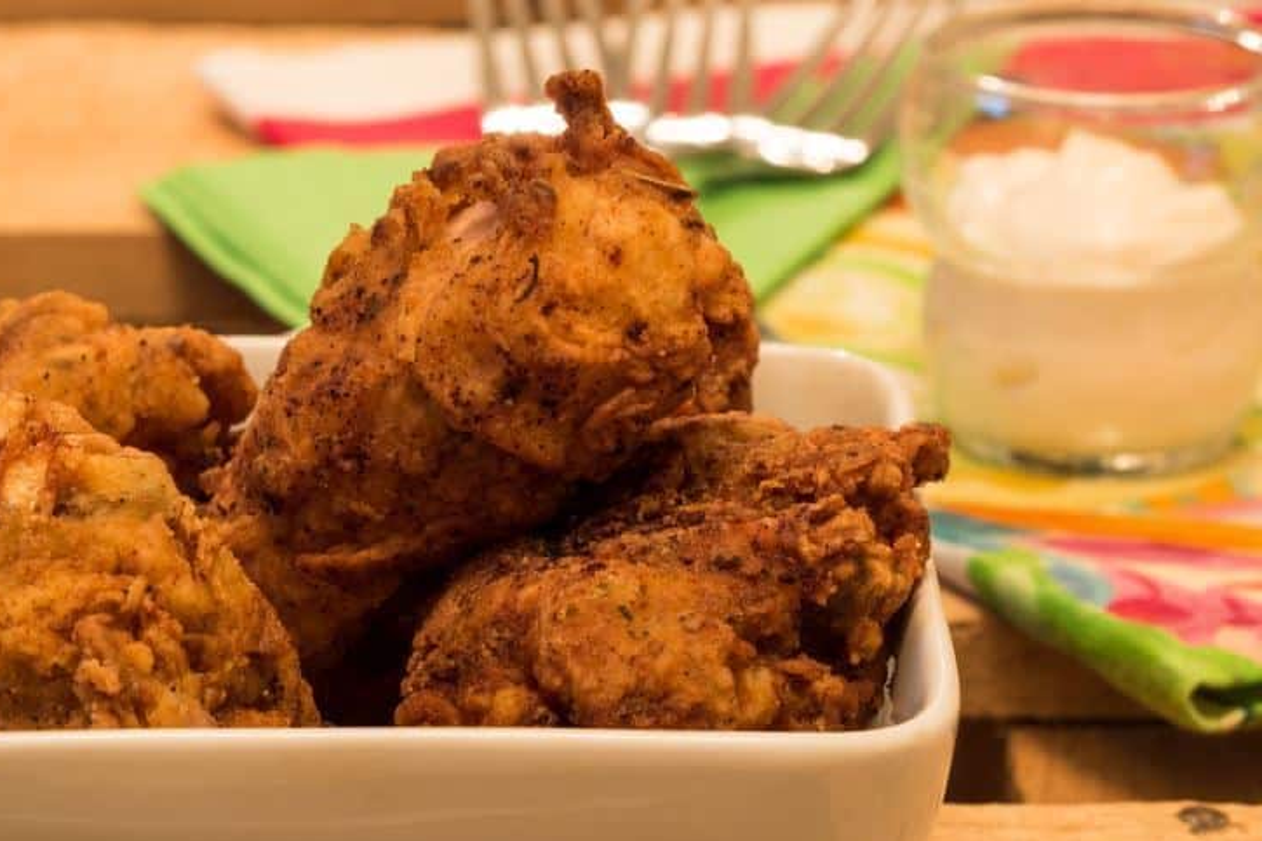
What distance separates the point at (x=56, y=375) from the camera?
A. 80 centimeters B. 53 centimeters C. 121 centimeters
B. 53 centimeters
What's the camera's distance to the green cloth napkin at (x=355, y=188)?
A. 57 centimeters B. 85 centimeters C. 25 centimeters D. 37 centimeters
B. 85 centimeters
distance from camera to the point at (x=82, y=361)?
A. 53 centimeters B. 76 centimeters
A. 53 centimeters
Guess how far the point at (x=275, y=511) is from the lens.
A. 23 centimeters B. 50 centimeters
B. 50 centimeters
